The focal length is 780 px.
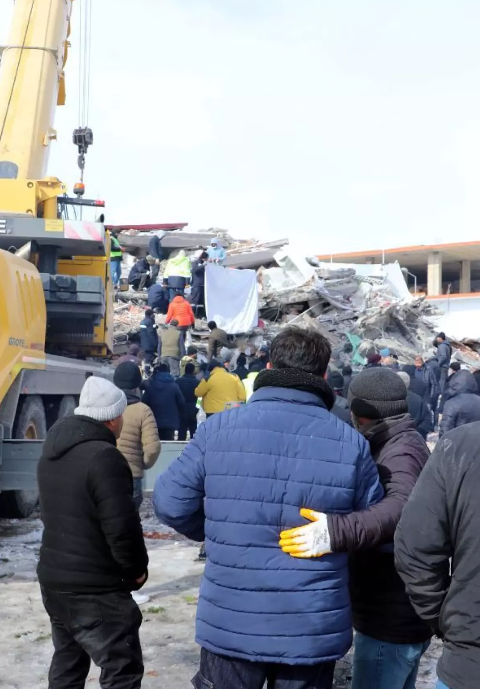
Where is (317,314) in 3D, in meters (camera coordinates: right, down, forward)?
(2.12, -0.81, 21.42)

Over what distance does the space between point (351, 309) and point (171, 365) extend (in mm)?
8736

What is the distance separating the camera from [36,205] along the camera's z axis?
9.77 meters

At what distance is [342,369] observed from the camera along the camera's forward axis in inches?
467

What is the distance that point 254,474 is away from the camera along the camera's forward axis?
102 inches

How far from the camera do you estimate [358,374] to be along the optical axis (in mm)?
3455

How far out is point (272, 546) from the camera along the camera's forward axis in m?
2.56

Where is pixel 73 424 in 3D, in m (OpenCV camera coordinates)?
(-0.73, 0.35, 3.41)

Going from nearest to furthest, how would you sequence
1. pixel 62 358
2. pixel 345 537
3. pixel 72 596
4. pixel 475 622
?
pixel 475 622 < pixel 345 537 < pixel 72 596 < pixel 62 358

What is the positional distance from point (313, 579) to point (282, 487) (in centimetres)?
31

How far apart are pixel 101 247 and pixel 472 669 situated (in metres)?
8.01

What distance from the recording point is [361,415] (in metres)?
3.28

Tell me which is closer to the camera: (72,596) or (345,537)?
(345,537)

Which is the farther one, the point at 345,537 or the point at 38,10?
the point at 38,10

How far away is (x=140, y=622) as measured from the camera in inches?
135

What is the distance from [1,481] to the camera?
690cm

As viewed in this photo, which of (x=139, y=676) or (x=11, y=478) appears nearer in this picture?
(x=139, y=676)

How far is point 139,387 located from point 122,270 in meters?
16.8

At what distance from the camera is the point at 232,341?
59.0ft

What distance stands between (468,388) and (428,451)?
838 cm

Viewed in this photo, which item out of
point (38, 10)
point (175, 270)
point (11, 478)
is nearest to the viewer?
point (11, 478)

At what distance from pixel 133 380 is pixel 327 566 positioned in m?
3.94

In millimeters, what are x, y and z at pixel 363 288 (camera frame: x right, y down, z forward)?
(3622, -1647, 22886)
